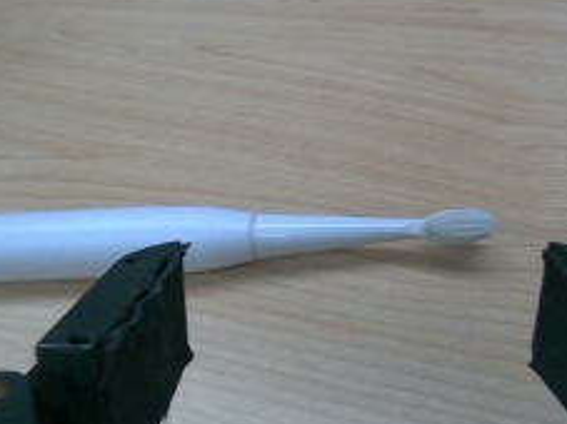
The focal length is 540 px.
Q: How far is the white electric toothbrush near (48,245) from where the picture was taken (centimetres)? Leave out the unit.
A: 19.4
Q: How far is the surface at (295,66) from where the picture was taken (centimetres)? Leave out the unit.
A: 27.9
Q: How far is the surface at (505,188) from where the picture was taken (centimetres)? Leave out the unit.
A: 20.7
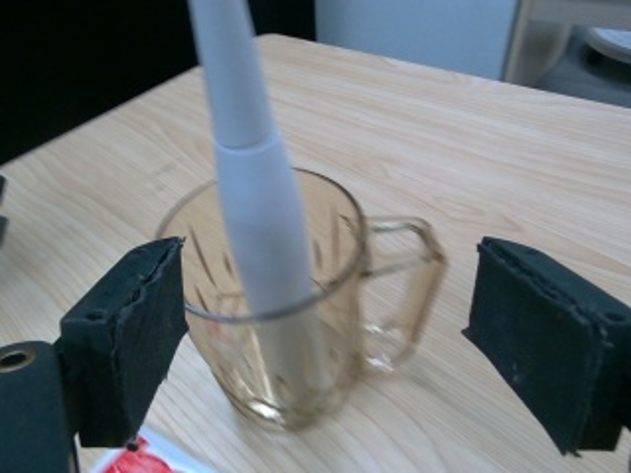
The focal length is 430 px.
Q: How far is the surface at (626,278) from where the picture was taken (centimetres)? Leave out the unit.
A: 25.1
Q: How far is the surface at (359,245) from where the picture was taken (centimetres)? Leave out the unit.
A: 16.2
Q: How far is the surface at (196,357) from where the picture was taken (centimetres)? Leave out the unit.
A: 23.3
